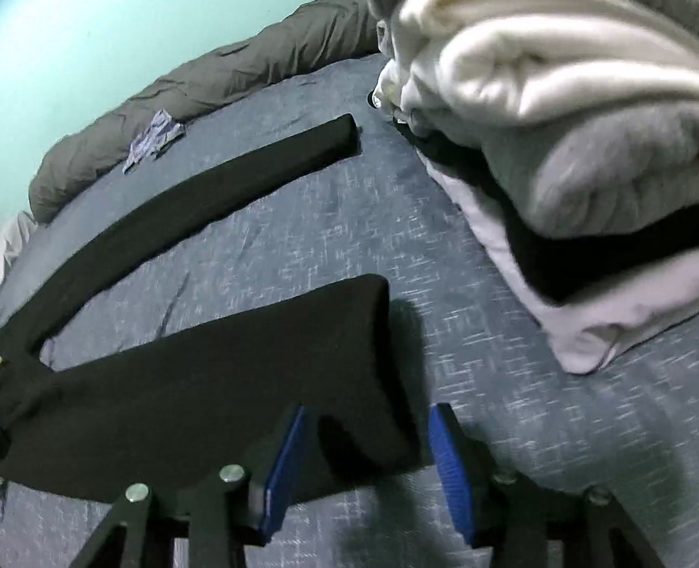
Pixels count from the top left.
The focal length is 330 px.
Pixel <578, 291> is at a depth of 127 millimetres.
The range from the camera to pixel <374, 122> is 428 millimetres.
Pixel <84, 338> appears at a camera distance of 333 millimetres.
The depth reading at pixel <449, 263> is 203 millimetres.
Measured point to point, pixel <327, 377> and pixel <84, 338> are 389 millimetres apart.
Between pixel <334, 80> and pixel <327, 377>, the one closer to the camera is pixel <327, 377>.
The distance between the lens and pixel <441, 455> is 94 millimetres.
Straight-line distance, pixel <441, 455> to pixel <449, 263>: 133 millimetres.
